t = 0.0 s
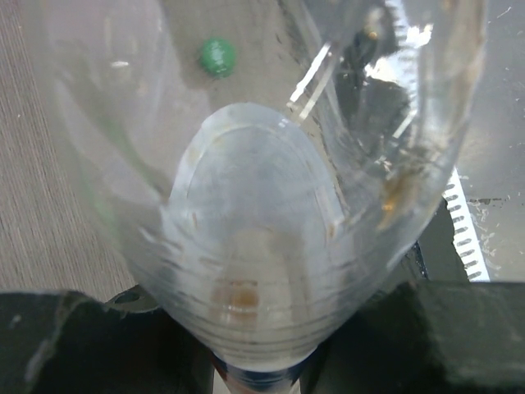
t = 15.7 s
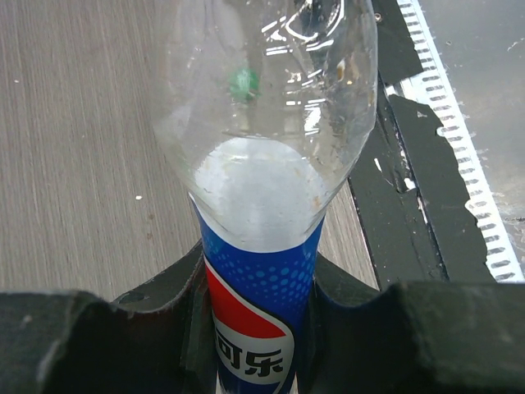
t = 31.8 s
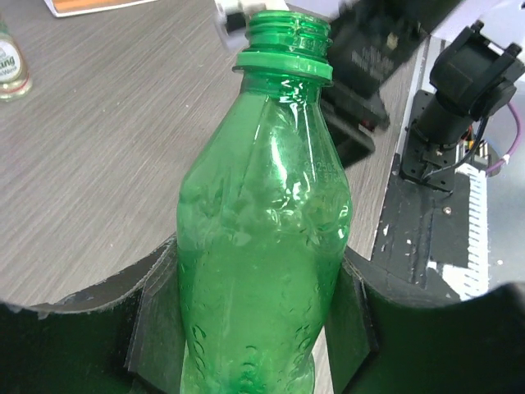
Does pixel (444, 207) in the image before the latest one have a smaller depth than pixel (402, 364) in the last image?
no
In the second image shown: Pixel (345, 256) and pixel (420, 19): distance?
26.2cm
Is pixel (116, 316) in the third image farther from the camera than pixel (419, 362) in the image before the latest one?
yes
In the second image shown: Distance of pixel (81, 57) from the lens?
31.9cm
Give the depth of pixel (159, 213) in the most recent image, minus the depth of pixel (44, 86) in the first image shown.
9.5cm
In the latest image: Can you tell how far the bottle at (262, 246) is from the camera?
9.1cm
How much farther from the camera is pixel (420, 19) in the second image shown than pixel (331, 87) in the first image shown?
4.4cm
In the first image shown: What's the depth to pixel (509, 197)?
32.4cm
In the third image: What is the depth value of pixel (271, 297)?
9.5cm
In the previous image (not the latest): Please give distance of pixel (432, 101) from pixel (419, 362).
33.6cm
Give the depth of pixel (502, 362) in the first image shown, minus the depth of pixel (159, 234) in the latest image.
-30.3cm
